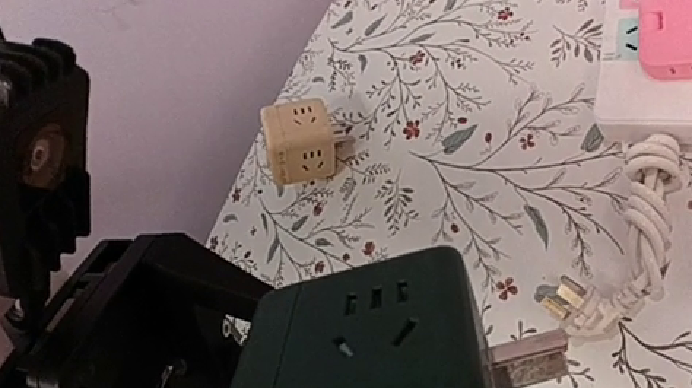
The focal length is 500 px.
A scanner reads this picture one horizontal line at a time, beginning with the top line. Which of the green adapter seen at 365,366 or the pink adapter seen at 683,9 does it reach first?
[1] the green adapter
[2] the pink adapter
2
If you stood behind the lens, would the pink adapter seen at 683,9 be on your right compared to the green adapter seen at 365,366?
[1] no
[2] yes
2
Which of the pink adapter seen at 683,9 or the green adapter seen at 365,366 could be slid right, as the camera sees it, without getting any closer to the other?
[1] the pink adapter
[2] the green adapter
1
